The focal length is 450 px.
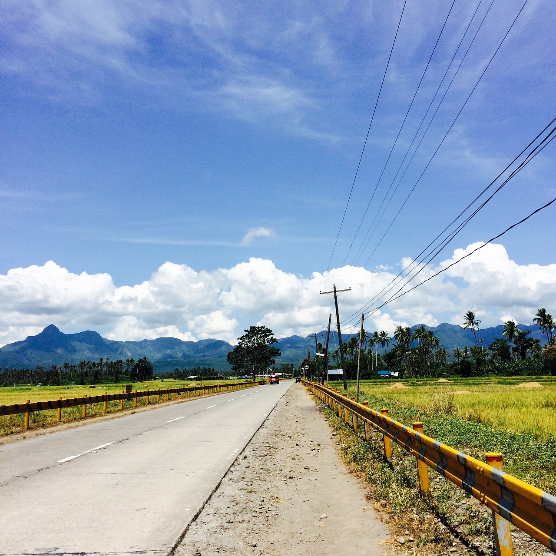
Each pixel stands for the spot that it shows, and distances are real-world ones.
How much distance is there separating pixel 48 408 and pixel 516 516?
18884 mm

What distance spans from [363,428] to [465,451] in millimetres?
3551

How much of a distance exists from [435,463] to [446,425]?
8232 mm

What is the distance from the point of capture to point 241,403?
3059cm

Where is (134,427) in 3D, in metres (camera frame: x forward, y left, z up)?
(16.92, 5.36, -5.59)

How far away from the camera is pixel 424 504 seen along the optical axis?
20.7 feet

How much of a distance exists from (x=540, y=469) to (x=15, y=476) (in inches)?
378

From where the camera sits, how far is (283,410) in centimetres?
2525

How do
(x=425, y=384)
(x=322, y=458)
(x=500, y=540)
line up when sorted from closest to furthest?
(x=500, y=540) → (x=322, y=458) → (x=425, y=384)

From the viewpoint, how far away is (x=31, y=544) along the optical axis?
16.9 ft

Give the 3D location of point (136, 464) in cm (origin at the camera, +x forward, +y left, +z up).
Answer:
(968, 304, -400)

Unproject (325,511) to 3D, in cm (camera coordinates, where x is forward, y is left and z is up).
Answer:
(673, -71, -347)

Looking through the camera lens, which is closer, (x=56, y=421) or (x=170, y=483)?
(x=170, y=483)

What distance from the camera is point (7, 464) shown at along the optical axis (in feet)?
32.9

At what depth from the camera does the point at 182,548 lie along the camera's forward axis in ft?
16.9

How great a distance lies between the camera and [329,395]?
2322 cm

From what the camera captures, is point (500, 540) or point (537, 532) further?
point (500, 540)

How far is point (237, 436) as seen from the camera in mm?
14445

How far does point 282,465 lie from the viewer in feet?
33.4

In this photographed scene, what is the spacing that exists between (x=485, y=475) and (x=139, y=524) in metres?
4.31

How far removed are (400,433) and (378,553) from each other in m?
3.03

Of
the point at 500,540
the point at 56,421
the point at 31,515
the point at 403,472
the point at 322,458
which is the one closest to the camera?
the point at 500,540
